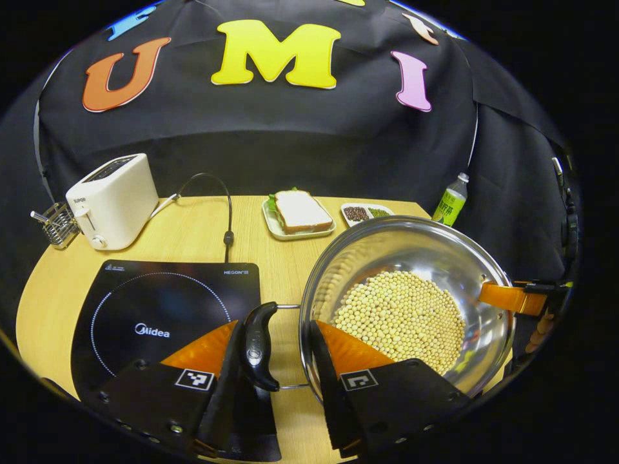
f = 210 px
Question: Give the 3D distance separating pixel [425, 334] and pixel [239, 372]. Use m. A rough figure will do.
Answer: The segment joining pixel [425, 334] and pixel [239, 372] has a length of 0.20 meters.

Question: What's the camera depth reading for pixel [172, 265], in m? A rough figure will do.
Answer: The camera sees pixel [172, 265] at a depth of 0.23 meters.

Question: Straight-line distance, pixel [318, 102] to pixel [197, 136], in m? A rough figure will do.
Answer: Measured in 3D, the distance from pixel [318, 102] to pixel [197, 136] is 0.35 meters.

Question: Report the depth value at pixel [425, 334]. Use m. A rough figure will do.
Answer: The depth of pixel [425, 334] is 0.18 meters.

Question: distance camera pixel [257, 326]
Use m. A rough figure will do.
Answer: The depth of pixel [257, 326] is 0.11 meters.

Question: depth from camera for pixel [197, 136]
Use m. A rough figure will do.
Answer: From the lens, pixel [197, 136] is about 0.43 meters away.

